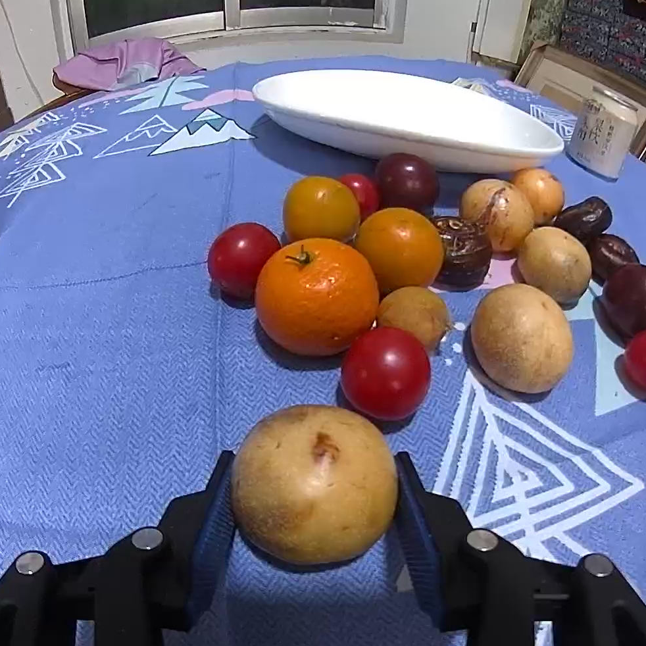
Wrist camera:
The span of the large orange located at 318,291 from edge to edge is 0.044 m.
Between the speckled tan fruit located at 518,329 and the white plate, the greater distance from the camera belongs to the white plate.
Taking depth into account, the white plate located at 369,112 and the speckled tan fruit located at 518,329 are 0.292 m apart.
